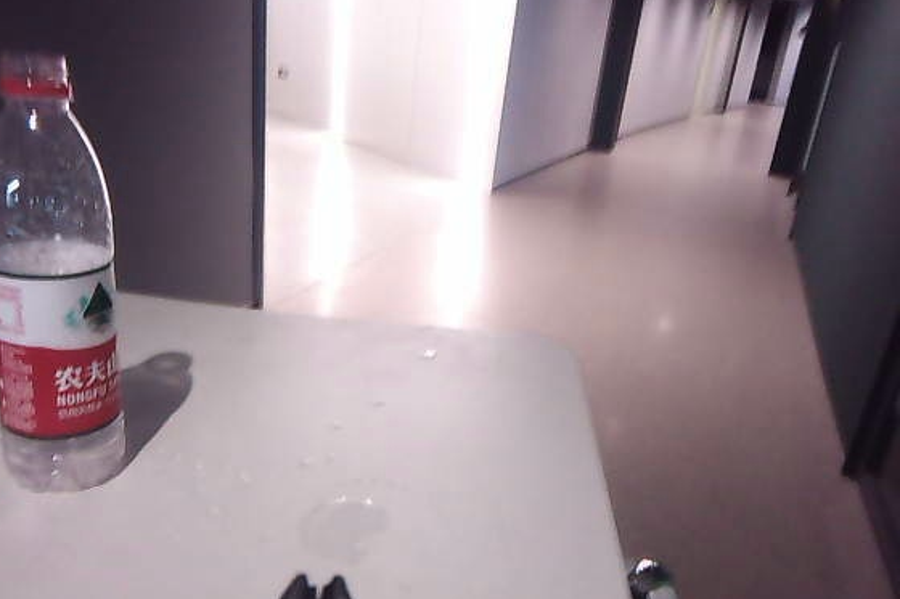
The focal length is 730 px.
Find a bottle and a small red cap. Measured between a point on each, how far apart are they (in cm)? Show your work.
Bottle: at (44, 235), depth ≈ 36.1 cm
Small red cap: at (26, 74), depth ≈ 35.4 cm
Offset in the image plane ≈ 7.7 cm
Depth offset = 36.1 - 35.4 = 0.7 cm
Total distance = √(offset in the image plane² + depth offset²) = √(7.7² + 0.7²) = 7.7 cm
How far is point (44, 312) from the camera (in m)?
0.369
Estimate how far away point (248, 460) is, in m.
0.461
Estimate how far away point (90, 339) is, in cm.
38.9
